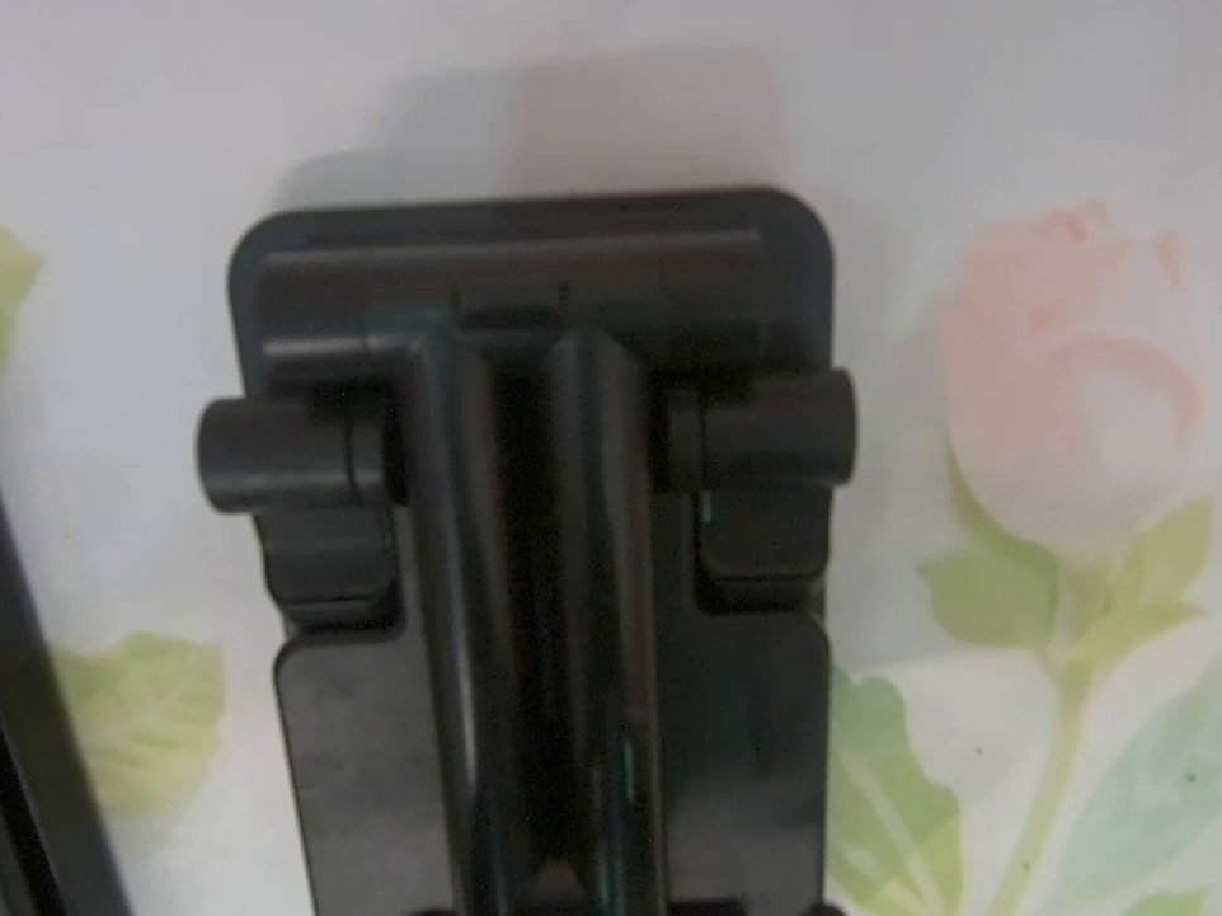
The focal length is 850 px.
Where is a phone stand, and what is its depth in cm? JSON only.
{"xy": [550, 578], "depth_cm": 9.8}
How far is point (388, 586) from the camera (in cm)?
10.6
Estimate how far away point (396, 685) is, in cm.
10.9
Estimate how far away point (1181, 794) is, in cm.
13.3
